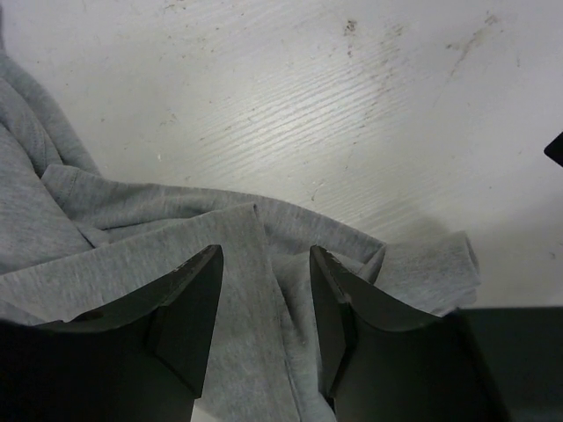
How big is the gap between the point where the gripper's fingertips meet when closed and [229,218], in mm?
34

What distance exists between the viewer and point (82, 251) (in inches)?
6.82

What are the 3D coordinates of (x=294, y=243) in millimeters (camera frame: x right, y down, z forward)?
(12, 18, 219)

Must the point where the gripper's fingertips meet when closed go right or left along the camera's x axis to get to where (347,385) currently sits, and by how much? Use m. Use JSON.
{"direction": "right", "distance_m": 0.021}

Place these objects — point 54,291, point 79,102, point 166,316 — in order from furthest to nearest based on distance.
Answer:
point 79,102
point 54,291
point 166,316

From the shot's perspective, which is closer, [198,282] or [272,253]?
[198,282]

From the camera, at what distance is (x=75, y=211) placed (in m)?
0.187

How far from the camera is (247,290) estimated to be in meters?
0.182

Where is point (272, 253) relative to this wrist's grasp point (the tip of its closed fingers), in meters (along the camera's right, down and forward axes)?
(0.003, 0.007, 0.064)

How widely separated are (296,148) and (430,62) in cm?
10.8

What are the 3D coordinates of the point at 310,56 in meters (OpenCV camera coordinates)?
(0.023, -0.104, 0.222)

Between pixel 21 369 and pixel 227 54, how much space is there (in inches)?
8.50

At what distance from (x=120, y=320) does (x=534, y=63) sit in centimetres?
29.3

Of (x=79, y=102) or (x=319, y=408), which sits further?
(x=79, y=102)

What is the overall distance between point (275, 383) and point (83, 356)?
0.164 metres

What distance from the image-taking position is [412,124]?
0.226 meters

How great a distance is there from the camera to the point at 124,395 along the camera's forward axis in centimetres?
6.3

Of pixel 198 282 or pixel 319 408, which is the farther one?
pixel 319 408

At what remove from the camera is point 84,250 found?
0.174m

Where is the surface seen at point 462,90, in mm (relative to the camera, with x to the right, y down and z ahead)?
(126, -84, 229)

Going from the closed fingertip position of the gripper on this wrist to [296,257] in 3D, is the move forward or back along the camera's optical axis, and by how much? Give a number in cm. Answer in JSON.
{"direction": "forward", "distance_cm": 4.8}

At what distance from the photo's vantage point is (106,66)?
8.41 inches

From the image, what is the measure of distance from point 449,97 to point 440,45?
3.6cm

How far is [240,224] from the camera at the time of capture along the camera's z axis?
6.82 inches

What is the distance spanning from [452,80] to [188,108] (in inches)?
6.92

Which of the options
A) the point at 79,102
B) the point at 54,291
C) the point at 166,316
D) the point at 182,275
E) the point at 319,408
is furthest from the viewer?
the point at 79,102

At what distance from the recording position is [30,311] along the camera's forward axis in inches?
6.90
